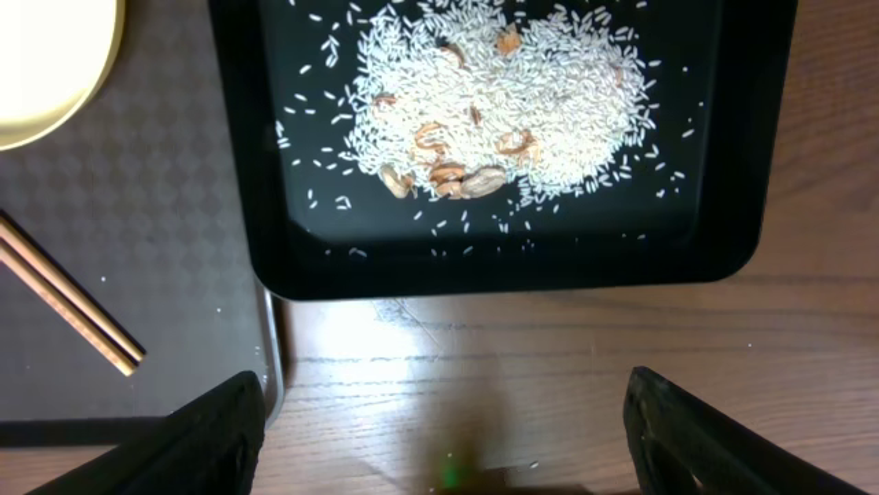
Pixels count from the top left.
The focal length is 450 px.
Query: How far ahead of the fingertips, along the approach axis, is the black tray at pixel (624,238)?
A: 18.1 centimeters
B: 8.7 centimeters
Result: A
Query: Does aligning the hand with the yellow plate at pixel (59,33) involve moving right?
A: Yes
B: No
Result: B
Query: In order to align with the black tray, should the arm translate left or right?
A: left
B: right
Result: B
Query: Forward distance along the approach axis, fingertips to the yellow plate?
A: 19.1 centimeters
B: 38.7 centimeters
Result: A
